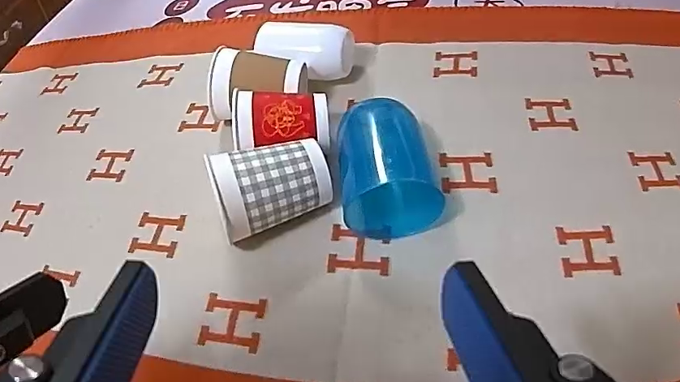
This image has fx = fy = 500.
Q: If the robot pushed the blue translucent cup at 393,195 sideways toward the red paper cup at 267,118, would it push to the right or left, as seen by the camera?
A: left
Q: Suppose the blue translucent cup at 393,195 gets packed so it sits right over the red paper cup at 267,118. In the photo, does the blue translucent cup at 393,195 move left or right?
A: left
